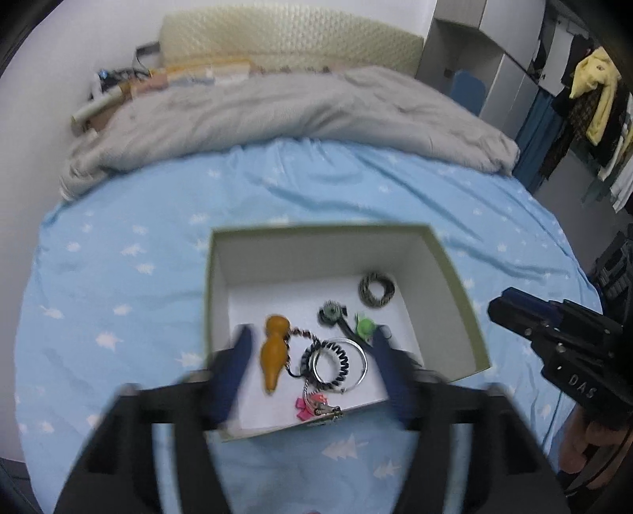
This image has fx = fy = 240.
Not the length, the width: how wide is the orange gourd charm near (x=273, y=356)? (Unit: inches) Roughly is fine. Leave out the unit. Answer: 1
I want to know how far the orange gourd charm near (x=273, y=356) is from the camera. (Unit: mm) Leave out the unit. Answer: 241
